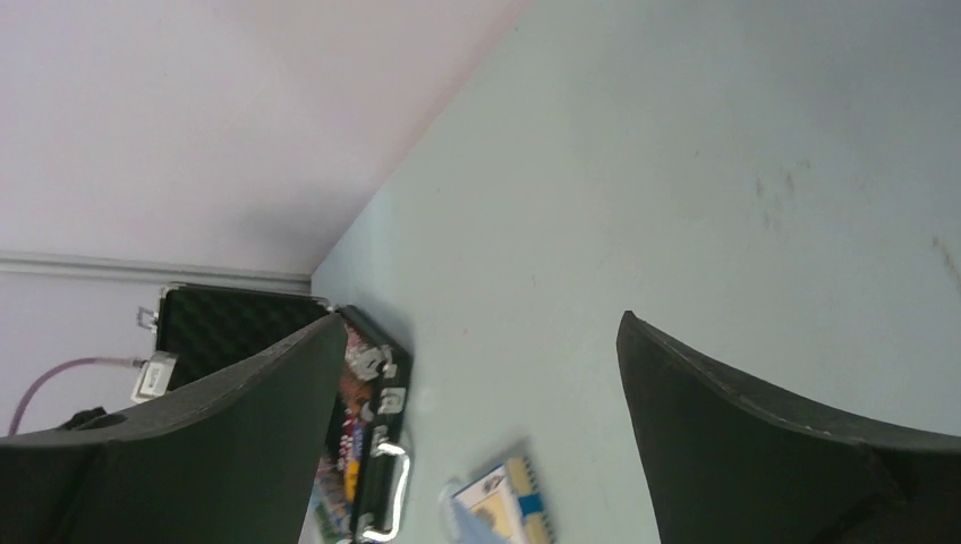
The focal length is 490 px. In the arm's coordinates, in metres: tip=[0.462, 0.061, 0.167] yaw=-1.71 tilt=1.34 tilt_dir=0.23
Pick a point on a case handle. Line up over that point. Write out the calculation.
Case handle: pixel (385, 448)
Spot straight below the gripper: (758, 350)
Error right in the picture ≈ -0.388 m
Error up in the picture ≈ -0.075 m
Picture right, in the arm's axes = (cos(yaw), sin(yaw)) = (cos(-1.71), sin(-1.71)) = (-0.139, -0.990)
Picture up, in the arm's axes = (-sin(yaw), cos(yaw)) = (0.990, -0.139)
Move = error right × picture right + error up × picture up = -0.388 × (-0.139, -0.990) + (-0.075) × (0.990, -0.139) = (-0.020, 0.395) m
Target = tip + move = (0.462, 0.061) + (-0.020, 0.395) = (0.442, 0.456) m
Length of the move = √((-0.020)² + 0.395²) = 0.396 m
Lined up already (within 0.02 m)? 0.396 ≥ 0.02, so no
